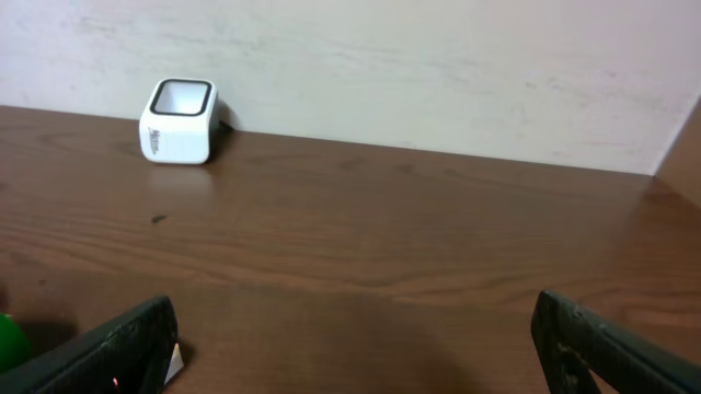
The green-lidded jar: left or right of the hand?
left
Determine the axial distance between the fingertips and the green-lidded jar. In centimetres, please. Just the number.
8.2
